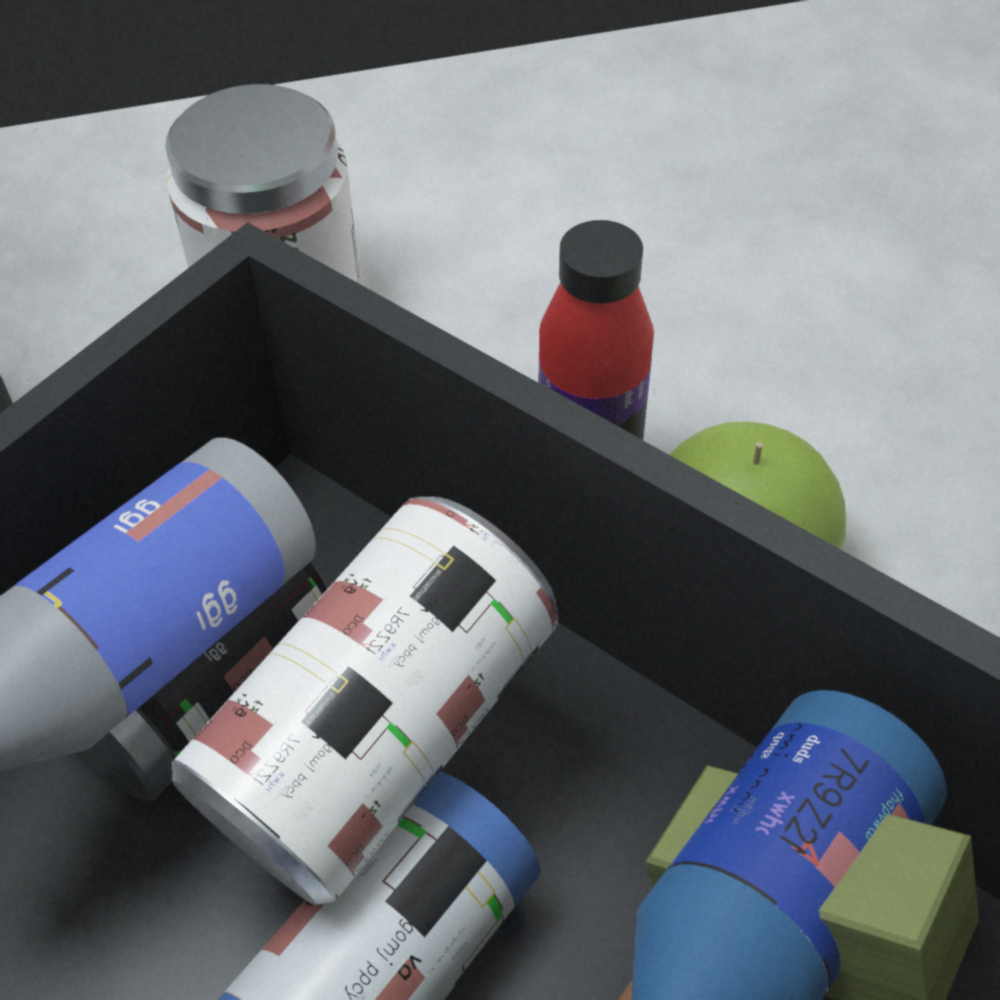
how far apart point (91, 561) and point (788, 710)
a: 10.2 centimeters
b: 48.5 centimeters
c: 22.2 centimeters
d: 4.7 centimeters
c
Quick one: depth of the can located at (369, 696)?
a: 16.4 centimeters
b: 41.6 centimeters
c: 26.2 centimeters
b
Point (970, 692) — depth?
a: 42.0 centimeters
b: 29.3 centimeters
a
